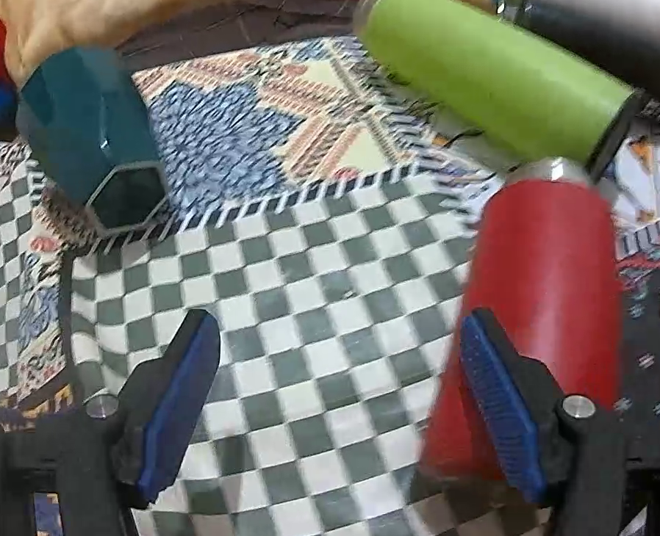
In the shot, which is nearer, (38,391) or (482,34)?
(38,391)

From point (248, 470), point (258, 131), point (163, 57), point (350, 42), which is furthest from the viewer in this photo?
point (163, 57)

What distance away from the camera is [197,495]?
14.5cm

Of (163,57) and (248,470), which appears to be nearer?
(248,470)

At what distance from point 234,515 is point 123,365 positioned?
7.7cm

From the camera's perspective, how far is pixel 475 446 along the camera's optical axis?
11.0cm

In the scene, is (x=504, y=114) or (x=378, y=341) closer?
(x=378, y=341)

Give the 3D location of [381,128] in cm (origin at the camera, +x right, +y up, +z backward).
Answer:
(3.0, 8.1, -25.3)

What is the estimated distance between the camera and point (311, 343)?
183 millimetres

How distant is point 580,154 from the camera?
18.1 centimetres

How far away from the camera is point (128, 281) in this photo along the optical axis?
199mm

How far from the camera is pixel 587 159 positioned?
0.590 feet

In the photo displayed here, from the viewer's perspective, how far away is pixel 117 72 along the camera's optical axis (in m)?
0.200

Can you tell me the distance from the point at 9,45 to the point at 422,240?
0.587 meters

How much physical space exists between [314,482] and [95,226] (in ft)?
0.473

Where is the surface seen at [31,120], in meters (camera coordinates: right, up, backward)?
(-0.154, 0.069, -0.185)

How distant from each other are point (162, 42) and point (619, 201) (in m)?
0.487

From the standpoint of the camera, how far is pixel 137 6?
1.306 ft

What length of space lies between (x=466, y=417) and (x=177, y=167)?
0.657 ft

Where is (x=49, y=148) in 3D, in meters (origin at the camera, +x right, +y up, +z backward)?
(-0.134, 0.052, -0.179)

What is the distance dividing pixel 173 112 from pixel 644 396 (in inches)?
12.07

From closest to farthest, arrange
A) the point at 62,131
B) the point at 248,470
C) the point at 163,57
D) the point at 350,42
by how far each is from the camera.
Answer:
the point at 248,470, the point at 62,131, the point at 350,42, the point at 163,57

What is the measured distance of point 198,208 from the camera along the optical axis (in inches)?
8.80
